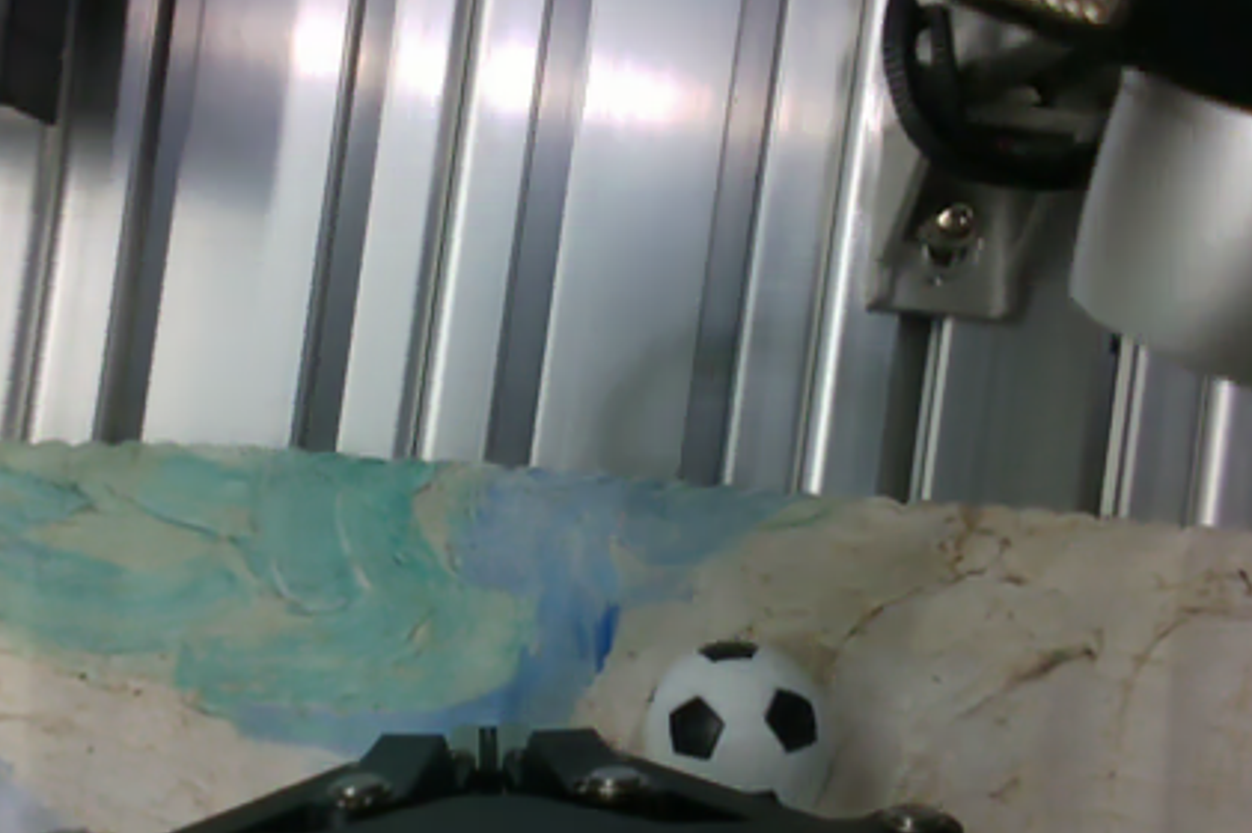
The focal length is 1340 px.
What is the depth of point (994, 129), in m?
0.233
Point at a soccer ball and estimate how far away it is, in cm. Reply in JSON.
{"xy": [736, 709], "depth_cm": 23.9}
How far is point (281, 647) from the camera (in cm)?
26.9
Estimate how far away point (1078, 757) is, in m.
0.268
